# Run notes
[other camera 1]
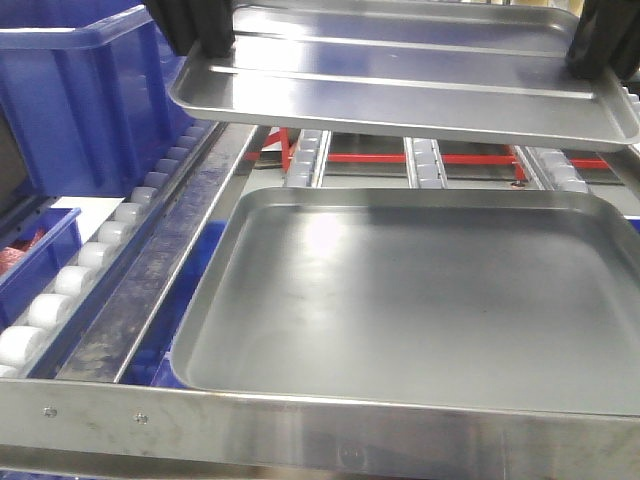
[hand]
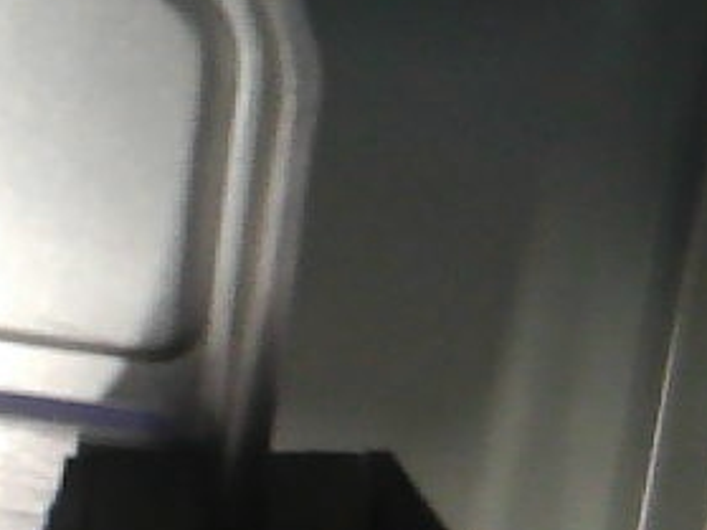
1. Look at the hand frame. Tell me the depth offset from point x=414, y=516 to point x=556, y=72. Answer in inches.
Roughly 6.9 inches.
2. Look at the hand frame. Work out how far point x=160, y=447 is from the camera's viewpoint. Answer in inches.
I'd say 4.6 inches.
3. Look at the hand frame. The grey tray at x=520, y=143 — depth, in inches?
Roughly 11.0 inches from the viewpoint.
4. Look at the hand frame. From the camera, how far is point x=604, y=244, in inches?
That's 11.1 inches.
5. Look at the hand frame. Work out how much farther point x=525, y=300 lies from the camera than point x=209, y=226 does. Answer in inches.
Around 6.4 inches deeper.
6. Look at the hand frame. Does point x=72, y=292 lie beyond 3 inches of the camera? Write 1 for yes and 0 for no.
1
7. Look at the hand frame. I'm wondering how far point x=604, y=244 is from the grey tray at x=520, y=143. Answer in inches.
~1.1 inches
